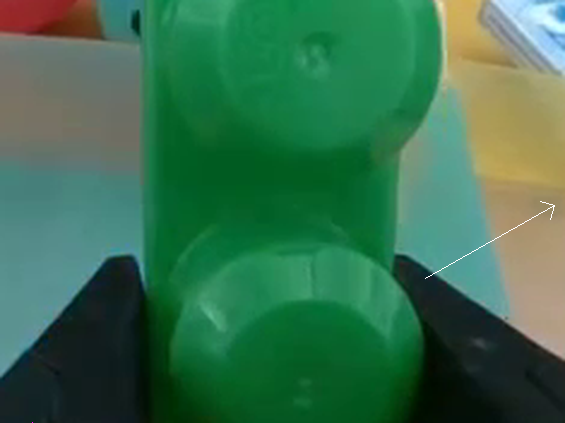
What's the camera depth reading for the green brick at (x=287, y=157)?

It's about 7.9cm away.

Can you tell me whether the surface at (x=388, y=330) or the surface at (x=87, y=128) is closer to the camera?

The surface at (x=388, y=330), it seems.

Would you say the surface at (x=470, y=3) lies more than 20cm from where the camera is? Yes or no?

Yes

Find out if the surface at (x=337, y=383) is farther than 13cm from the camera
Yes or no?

No

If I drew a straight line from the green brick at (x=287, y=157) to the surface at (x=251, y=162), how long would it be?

About 0.5cm.

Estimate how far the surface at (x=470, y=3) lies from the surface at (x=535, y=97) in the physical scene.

Looks like 14.8cm.

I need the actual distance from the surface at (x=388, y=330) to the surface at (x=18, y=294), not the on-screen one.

25.4cm or so.

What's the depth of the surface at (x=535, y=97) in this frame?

34.5cm from the camera.

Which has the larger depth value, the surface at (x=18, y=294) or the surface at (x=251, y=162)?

The farther one is the surface at (x=18, y=294).

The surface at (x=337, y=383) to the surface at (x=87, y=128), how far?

roughly 28.1cm

